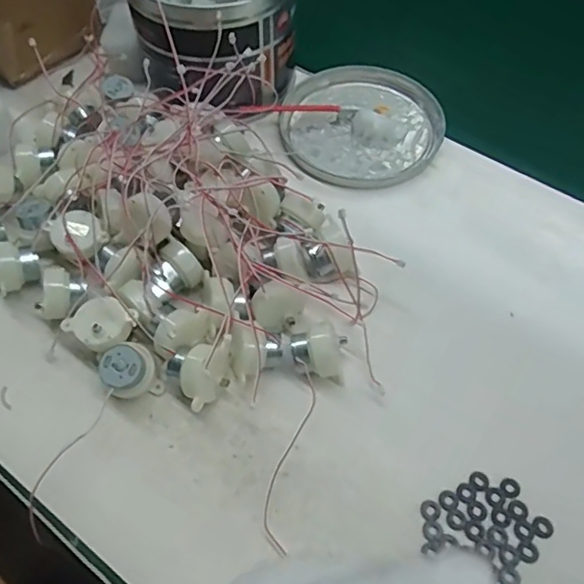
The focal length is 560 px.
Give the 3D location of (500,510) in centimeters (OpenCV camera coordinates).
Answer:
(11.1, 11.7, 30.0)

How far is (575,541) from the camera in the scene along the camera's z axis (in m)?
0.291

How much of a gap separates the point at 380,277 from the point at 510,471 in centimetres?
14.3

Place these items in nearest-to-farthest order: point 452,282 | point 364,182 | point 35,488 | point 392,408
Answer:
point 35,488
point 392,408
point 452,282
point 364,182

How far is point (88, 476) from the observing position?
0.302 metres

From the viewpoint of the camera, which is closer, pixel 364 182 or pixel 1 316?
pixel 1 316

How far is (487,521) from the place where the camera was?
0.297 metres

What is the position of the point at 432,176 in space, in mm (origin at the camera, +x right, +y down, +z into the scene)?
(109, -89, 437)

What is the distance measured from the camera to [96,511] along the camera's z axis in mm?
297

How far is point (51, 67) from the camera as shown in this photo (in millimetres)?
491

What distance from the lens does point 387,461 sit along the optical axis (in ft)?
1.036

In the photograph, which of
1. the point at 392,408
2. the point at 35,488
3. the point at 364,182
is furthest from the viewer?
the point at 364,182

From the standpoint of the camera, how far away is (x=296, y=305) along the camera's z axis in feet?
1.158

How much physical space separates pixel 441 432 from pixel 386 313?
0.273 feet

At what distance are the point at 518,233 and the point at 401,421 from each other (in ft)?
0.563

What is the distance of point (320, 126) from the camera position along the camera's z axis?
465 millimetres

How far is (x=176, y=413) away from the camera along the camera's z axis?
33.0 cm

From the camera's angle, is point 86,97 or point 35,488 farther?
point 86,97

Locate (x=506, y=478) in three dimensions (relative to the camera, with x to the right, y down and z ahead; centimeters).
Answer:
(11.7, 10.2, 30.9)

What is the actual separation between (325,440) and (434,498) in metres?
0.066

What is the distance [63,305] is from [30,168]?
124 millimetres

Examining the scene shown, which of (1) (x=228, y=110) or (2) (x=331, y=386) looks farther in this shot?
(1) (x=228, y=110)

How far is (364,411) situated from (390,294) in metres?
0.084
